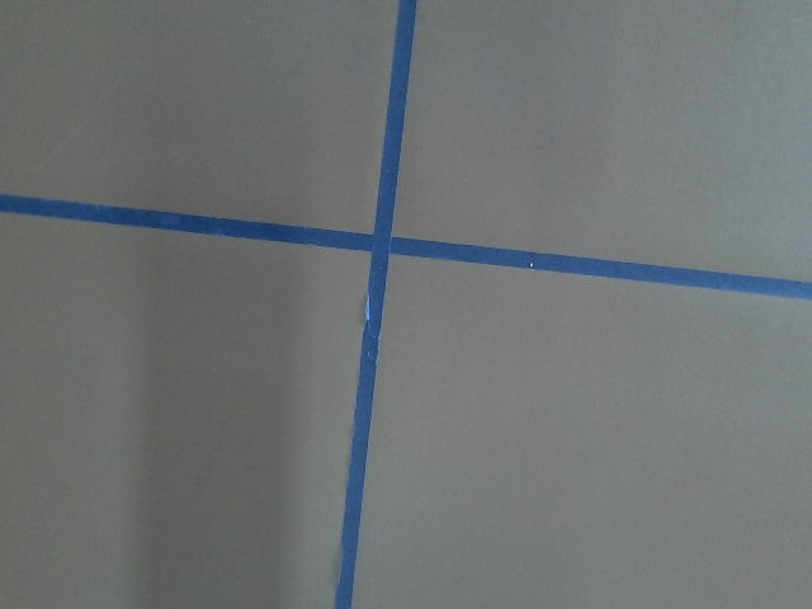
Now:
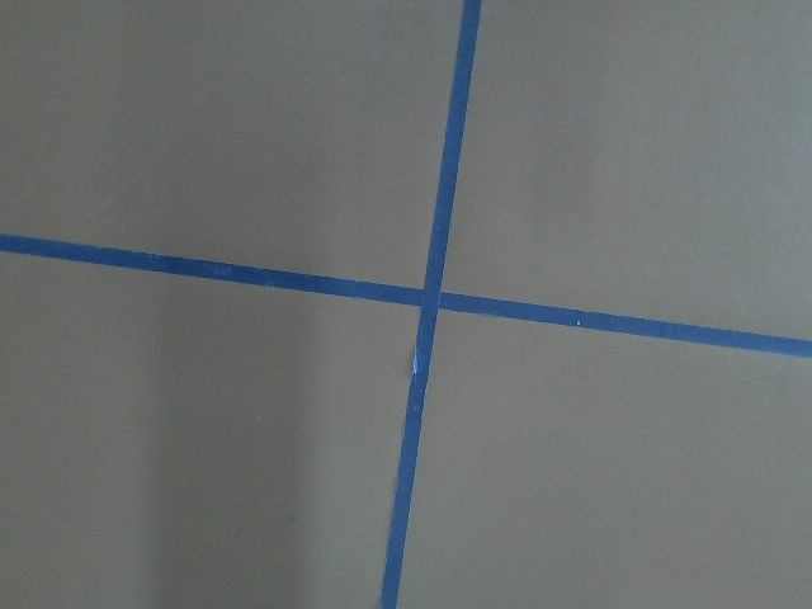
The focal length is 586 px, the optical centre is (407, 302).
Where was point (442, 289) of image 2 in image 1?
[392, 234]
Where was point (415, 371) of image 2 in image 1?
[368, 317]
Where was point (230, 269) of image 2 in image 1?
[178, 218]
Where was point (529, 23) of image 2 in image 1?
out of view
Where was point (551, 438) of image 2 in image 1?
[506, 381]
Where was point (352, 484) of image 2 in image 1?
[308, 431]
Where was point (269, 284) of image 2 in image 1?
[218, 233]
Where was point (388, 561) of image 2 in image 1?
[347, 507]
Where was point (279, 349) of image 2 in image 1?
[231, 298]
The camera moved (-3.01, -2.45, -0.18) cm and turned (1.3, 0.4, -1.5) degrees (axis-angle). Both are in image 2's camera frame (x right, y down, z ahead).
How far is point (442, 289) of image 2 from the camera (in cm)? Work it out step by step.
Match in image 1: (392, 234)
Lens distortion: small
Without the rotation = (392, 234) rotated by (-1.3, -0.4, 1.5) degrees = (390, 247)
Shift in x = 390 - 442 = -52 px
Pixels from centre = 390 - 407 = -17 px
Depth = (focal length * move right - pixels from centre * move ahead) / shift = (586 * (-3.01) - (-17) * (-0.18)) / (-52) = (-1763.86 - 3.06) / (-52) = -1766.92 / (-52) = 34.0 cm
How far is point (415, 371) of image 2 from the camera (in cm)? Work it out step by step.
Match in image 1: (368, 317)
Lens distortion: small
Without the rotation = (368, 317) rotated by (-1.3, -0.4, 1.5) degrees = (363, 329)
Shift in x = 363 - 415 = -52 px
Pixels from centre = 363 - 407 = -44 px
Depth = (focal length * move right - pixels from centre * move ahead) / shift = (586 * (-3.01) - (-44) * (-0.18)) / (-52) = (-1763.86 - 7.92) / (-52) = -1771.78 / (-52) = 34.1 cm
